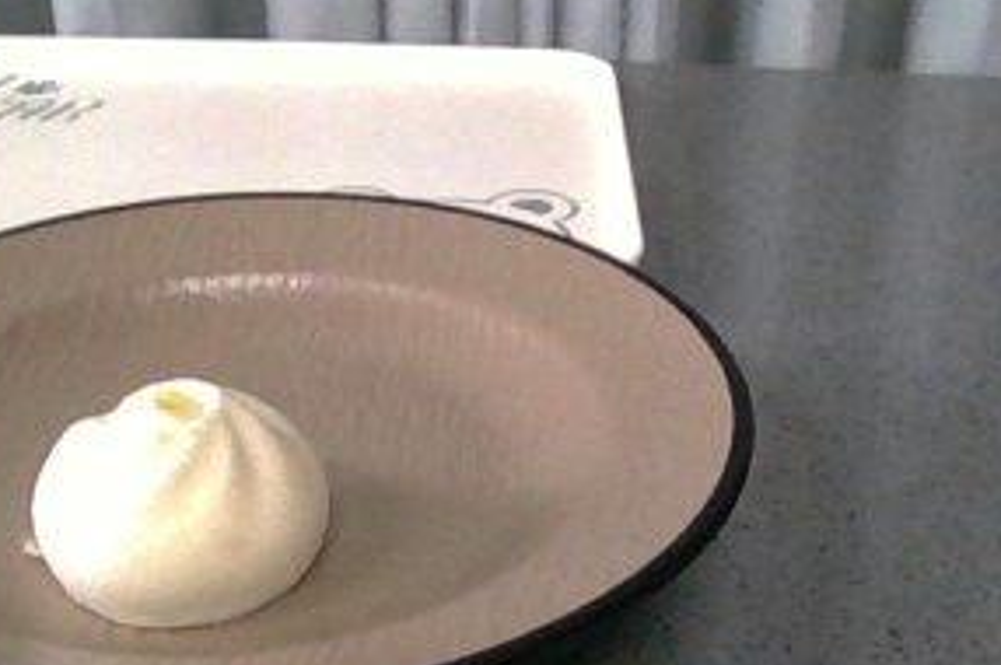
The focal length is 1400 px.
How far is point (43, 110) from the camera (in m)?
0.62
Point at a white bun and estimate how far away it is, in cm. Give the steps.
Pixel: (180, 505)
Opposite edges: (33, 504), (327, 504)
Apparent span = 327 − 33 = 294 px
True span ≈ 5.7 cm
Distance = focal length × true span / apparent span = 1400 × 5.7 / 294 = 27.1 cm
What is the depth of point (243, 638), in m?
0.27
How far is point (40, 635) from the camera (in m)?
0.28
